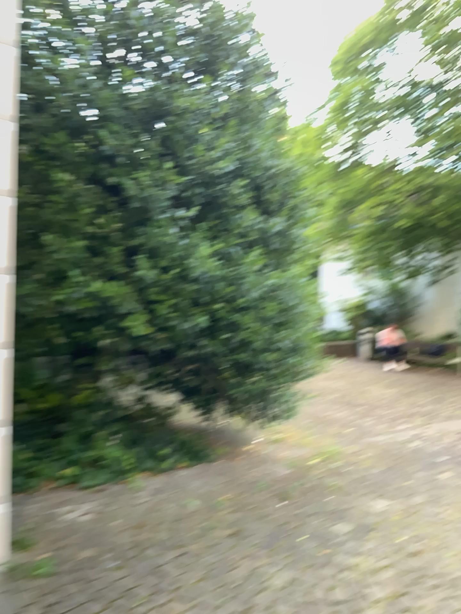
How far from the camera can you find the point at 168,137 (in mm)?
3324

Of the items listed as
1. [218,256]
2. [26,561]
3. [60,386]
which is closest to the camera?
[26,561]

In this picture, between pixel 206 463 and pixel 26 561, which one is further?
pixel 206 463

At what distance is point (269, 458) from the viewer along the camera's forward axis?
4613 mm

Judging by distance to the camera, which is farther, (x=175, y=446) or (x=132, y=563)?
(x=175, y=446)

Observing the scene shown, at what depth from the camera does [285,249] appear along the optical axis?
4.30 m

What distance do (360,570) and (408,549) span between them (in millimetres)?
471

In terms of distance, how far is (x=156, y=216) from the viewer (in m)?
3.37

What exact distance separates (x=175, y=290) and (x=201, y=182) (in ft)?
2.71

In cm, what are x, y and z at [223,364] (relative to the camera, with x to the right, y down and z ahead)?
(-5, 50, 398)

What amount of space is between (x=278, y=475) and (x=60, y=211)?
2.63 meters

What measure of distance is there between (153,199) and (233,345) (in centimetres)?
134

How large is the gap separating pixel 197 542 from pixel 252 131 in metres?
2.77

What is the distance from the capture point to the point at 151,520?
124 inches

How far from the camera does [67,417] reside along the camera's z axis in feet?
14.0

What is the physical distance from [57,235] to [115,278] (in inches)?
18.6

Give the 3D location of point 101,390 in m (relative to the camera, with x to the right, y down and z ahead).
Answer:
(-1.12, 0.79, 4.48)

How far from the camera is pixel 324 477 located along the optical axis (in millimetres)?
4168

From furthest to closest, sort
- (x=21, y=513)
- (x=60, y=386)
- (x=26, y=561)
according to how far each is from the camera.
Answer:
(x=60, y=386)
(x=21, y=513)
(x=26, y=561)

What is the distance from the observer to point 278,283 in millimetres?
4016

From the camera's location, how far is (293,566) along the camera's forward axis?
267 cm

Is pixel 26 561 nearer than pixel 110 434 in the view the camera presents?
Yes

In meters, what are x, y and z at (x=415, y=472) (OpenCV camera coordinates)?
(1.60, 1.48, 4.43)
